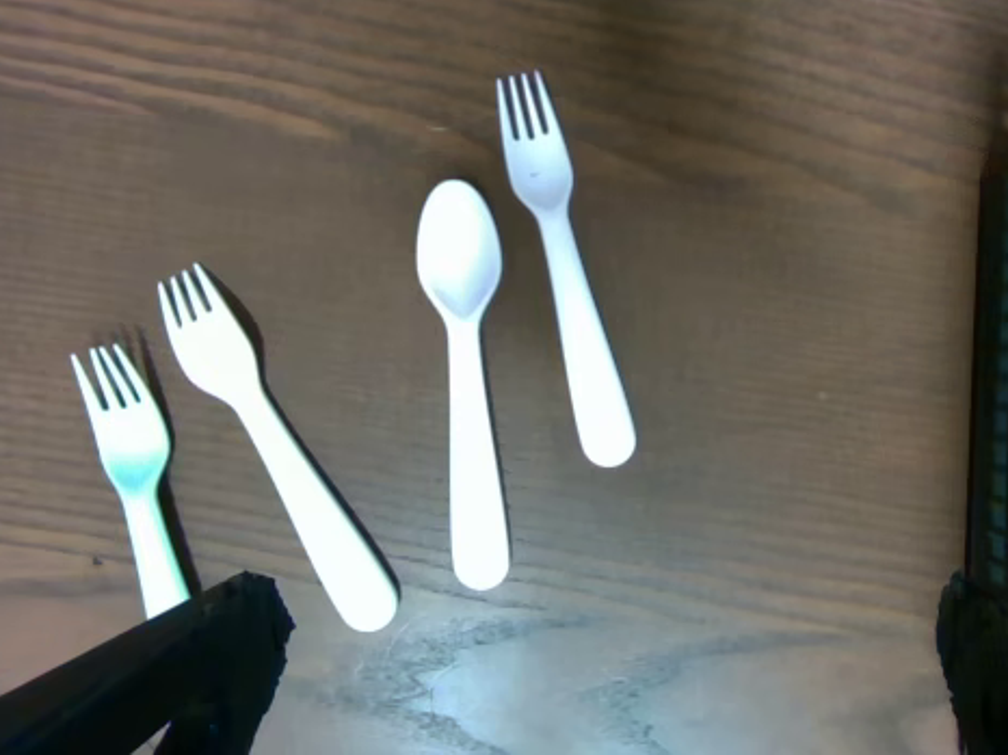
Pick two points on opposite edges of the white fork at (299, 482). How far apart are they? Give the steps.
True size ≈ 15.9 cm
Edges: (169, 281), (388, 621)
Size in the image = √((388 − 169)² + (621 − 281)²) = 404 px
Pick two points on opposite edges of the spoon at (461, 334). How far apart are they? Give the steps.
True size ≈ 16.1 cm
Edges: (457, 180), (468, 584)
Size in the image = √((468 − 457)² + (584 − 180)²) = 404 px
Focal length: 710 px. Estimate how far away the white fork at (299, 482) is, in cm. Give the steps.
Distance from the camera = focal length × true size / size in the image = 710 × 15.9 / 404 = 27.9 cm
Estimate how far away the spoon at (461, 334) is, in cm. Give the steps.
Distance from the camera = focal length × true size / size in the image = 710 × 16.1 / 404 = 28.3 cm
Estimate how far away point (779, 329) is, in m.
0.296
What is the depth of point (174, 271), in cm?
27.6
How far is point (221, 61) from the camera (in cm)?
28.2
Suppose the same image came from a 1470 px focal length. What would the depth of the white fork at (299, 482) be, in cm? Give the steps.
Distance from the camera = focal length × true size / size in the image = 1470 × 15.9 / 404 = 57.9 cm
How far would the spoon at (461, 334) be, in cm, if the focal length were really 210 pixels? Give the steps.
Distance from the camera = focal length × true size / size in the image = 210 × 16.1 / 404 = 8.4 cm
